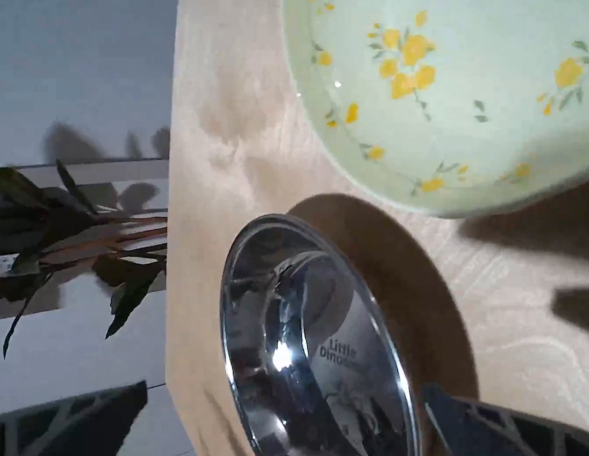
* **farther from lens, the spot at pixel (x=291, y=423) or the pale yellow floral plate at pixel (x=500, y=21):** The spot at pixel (x=291, y=423)
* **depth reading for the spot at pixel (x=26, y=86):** 131.5 centimetres
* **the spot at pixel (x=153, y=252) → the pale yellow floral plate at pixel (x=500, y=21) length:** 146.4 centimetres
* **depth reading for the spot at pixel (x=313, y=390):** 29.2 centimetres
